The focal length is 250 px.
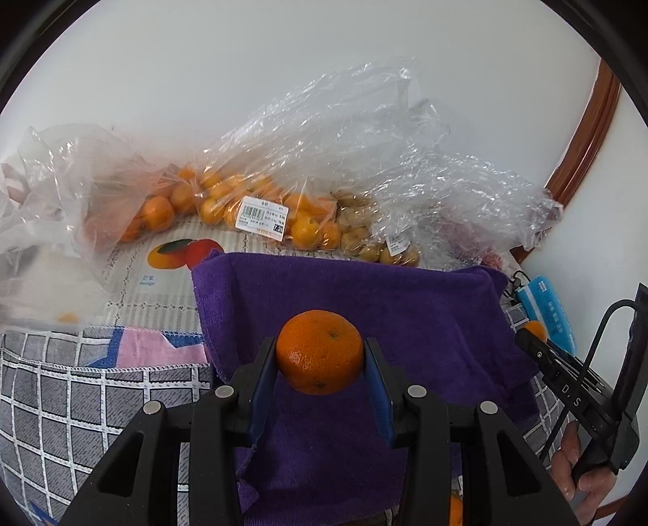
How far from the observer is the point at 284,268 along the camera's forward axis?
0.693 feet

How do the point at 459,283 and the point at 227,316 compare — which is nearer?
the point at 227,316

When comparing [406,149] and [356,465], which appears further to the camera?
[406,149]

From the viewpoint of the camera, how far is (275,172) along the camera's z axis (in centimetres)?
24.2

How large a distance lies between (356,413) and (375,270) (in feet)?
0.443

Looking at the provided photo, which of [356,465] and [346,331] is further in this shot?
[356,465]

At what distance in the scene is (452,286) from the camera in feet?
0.907

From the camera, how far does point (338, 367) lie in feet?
0.325

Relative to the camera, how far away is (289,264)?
0.698 feet

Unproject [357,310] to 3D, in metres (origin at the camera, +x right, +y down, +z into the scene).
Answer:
(0.038, 0.029, 0.239)

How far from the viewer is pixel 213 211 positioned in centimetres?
25.1

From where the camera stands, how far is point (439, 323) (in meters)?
0.255

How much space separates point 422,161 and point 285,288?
213 millimetres

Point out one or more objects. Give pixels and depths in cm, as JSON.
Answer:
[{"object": "orange", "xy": [319, 352], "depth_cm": 10.0}]

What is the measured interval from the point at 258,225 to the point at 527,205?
0.282 m

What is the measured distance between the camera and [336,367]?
0.099 metres

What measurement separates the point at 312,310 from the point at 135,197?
199mm

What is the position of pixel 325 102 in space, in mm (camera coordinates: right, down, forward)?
(6, -174, 196)
